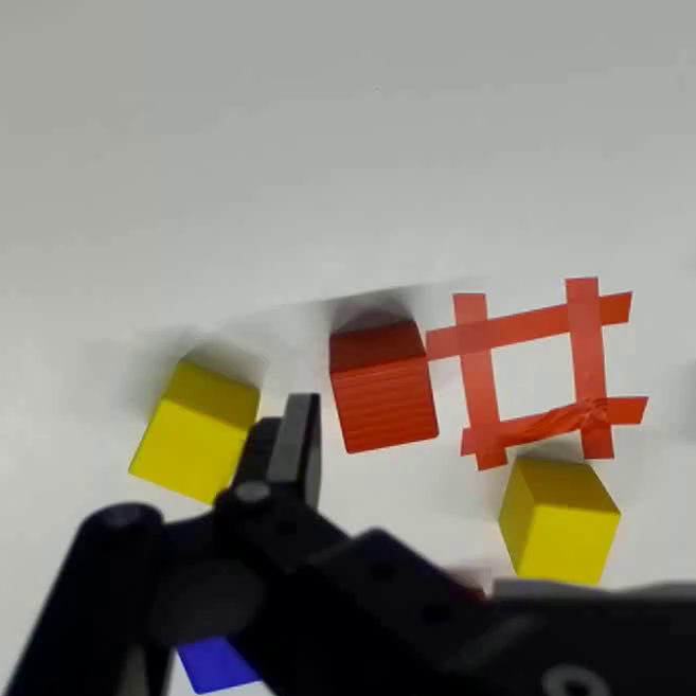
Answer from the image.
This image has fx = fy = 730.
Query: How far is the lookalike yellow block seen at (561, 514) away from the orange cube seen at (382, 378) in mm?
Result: around 131 millimetres
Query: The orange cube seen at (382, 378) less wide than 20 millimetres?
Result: no
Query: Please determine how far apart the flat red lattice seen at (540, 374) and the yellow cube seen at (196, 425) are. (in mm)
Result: around 197 millimetres
